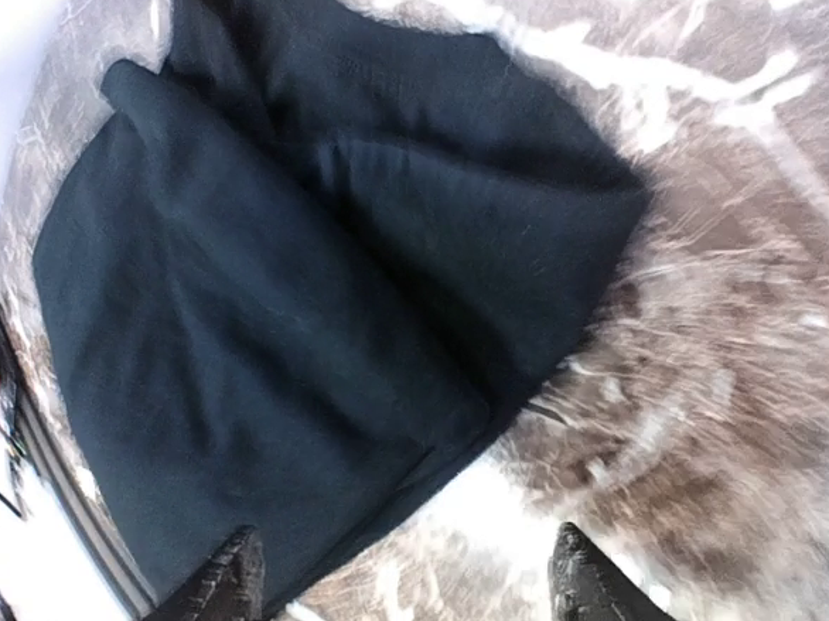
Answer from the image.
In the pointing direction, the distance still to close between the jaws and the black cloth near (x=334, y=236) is 7.5 centimeters.
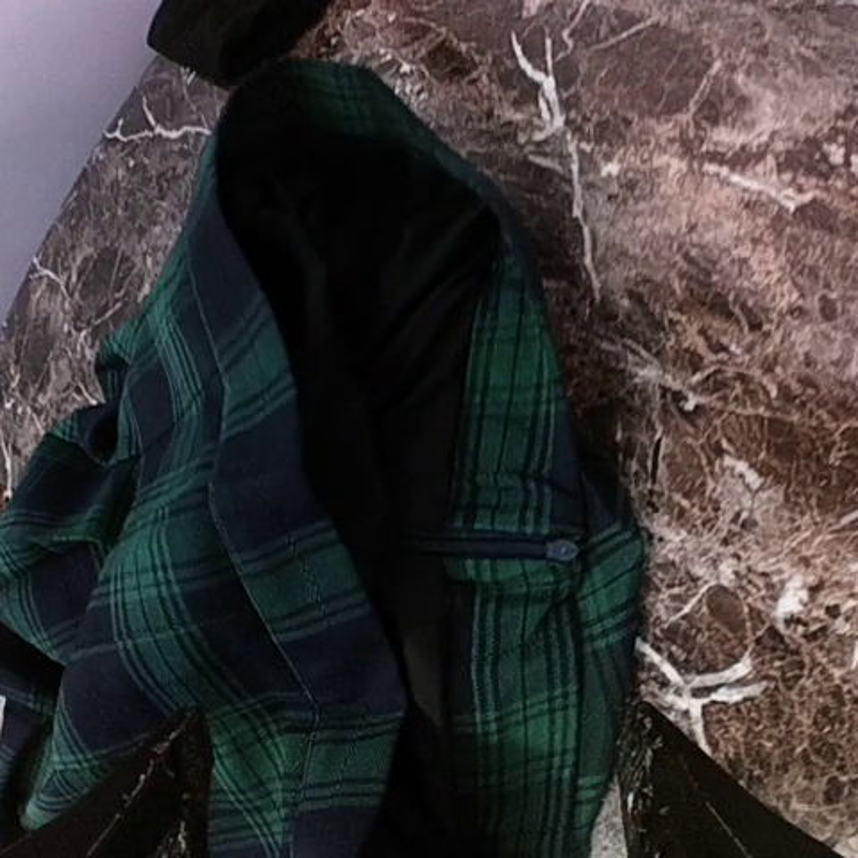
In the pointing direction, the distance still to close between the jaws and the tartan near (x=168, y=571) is 9.1 centimeters.
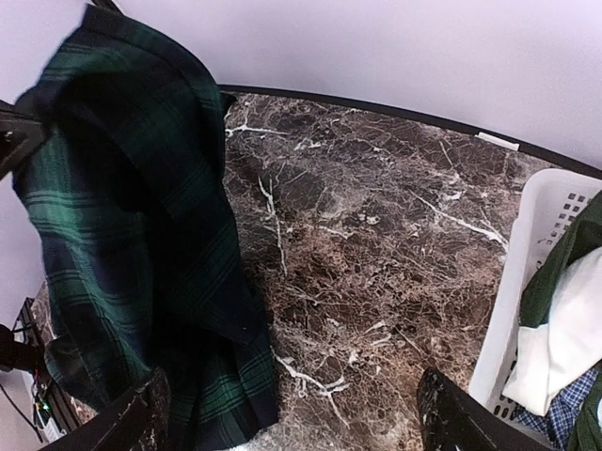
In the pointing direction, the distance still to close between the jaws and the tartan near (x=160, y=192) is 16.1 centimeters.
